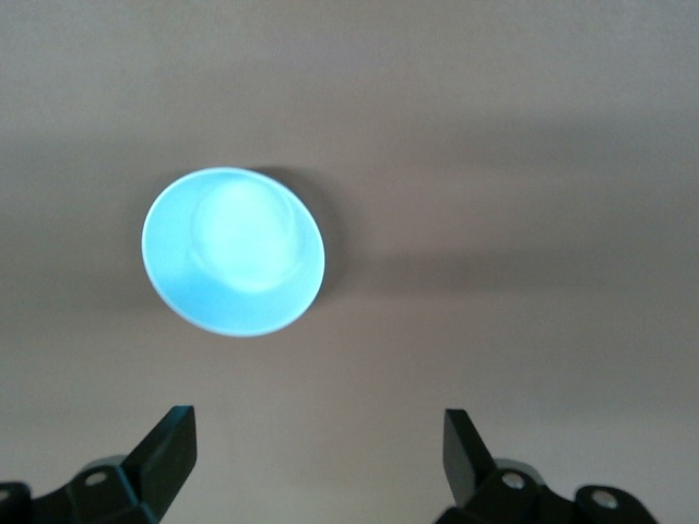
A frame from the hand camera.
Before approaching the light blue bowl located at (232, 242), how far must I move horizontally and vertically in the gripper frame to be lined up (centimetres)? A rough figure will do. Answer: left by 8 centimetres, then up by 6 centimetres
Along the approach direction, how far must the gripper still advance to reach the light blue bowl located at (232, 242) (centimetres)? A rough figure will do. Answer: roughly 16 centimetres
